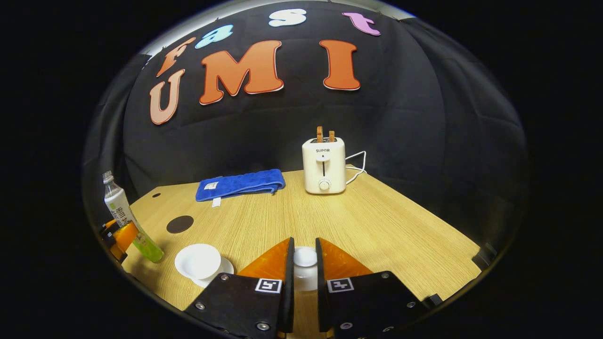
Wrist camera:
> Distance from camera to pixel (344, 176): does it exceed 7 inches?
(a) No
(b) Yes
(b)
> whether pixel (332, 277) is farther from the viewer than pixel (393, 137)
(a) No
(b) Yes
(a)
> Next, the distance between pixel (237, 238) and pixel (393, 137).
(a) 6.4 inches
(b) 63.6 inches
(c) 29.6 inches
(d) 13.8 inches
(c)
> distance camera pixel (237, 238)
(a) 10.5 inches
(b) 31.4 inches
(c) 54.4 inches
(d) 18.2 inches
(a)
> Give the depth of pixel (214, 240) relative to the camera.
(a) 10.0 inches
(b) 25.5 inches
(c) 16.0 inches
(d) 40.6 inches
(a)
